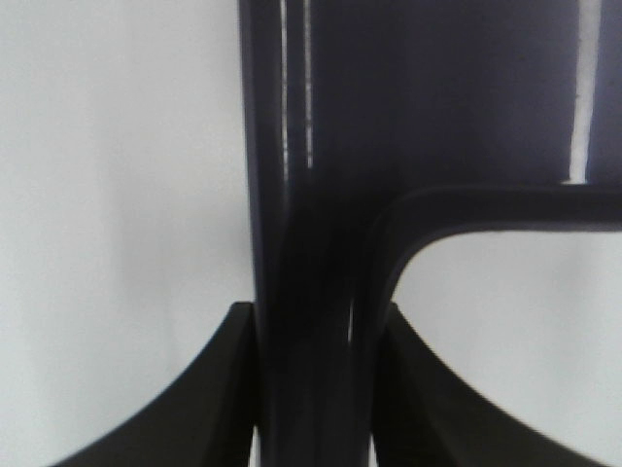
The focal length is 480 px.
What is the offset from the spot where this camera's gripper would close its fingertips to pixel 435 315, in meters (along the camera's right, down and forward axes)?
(0.047, 0.007, 0.057)

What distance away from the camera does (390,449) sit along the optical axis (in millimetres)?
93

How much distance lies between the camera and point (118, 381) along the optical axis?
179mm

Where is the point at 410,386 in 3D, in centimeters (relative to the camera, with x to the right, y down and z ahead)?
(1.7, 2.9, 8.1)

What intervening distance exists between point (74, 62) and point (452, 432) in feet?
0.49

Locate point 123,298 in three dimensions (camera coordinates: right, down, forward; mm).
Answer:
(-66, 31, 171)

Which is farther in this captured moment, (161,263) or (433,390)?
(161,263)

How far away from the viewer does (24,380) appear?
0.583 ft

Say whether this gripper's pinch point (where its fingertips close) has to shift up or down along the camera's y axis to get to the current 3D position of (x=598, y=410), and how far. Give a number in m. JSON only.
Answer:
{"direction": "down", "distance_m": 0.046}

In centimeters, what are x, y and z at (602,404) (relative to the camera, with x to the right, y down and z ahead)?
(11.4, 7.5, 18.9)

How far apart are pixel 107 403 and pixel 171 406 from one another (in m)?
0.13

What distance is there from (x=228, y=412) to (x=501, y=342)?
0.448 ft

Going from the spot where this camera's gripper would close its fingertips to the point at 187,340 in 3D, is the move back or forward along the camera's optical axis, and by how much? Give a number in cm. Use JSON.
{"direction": "forward", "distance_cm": 5.6}

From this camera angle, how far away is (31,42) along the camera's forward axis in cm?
15.0

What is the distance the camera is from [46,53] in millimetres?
151

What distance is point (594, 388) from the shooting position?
0.19 m

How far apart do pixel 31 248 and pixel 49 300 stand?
0.02 metres

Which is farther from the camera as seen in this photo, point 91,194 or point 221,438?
point 91,194

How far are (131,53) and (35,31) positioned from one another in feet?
0.10

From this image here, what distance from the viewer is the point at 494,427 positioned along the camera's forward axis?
6.9 cm

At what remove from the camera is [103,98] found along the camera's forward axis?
0.15 metres

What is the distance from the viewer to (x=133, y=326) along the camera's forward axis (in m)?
0.17

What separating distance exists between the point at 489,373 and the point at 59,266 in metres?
0.16

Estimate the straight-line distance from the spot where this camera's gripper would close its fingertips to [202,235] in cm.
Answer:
6.4

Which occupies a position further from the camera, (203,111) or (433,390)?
(203,111)
